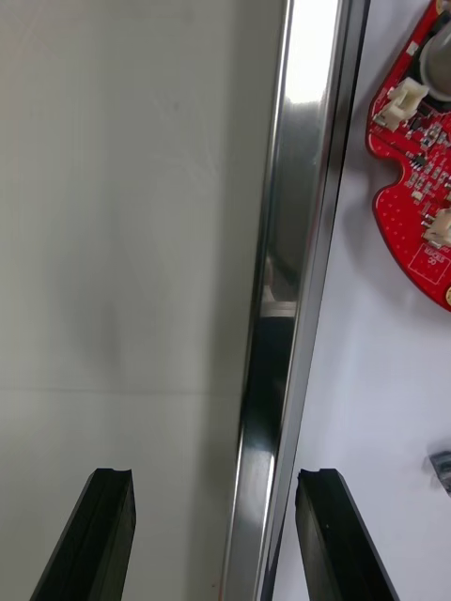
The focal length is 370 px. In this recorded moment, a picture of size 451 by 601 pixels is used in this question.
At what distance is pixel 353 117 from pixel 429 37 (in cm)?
2.2

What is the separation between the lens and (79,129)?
10.0 cm

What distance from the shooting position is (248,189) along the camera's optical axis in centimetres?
10.5

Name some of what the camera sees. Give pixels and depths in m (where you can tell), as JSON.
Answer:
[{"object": "board", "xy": [423, 188], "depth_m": 0.091}, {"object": "tray", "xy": [303, 188]}]

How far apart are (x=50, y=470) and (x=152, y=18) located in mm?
150

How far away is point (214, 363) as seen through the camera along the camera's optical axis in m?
0.123

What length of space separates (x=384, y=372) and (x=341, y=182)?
0.205ft

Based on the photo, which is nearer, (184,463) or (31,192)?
(31,192)

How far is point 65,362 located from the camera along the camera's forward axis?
0.405 feet

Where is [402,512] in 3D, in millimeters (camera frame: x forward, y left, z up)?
(139, -70, -81)

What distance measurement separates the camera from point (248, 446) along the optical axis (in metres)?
0.098

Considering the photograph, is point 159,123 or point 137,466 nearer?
point 159,123

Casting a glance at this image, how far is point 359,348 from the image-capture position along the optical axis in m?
0.118

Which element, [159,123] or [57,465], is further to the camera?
[57,465]

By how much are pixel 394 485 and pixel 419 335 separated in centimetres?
6.0

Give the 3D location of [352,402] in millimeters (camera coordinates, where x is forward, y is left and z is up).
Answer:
(124, -45, -34)

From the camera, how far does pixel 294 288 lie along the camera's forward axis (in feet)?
0.276

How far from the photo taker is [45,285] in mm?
115
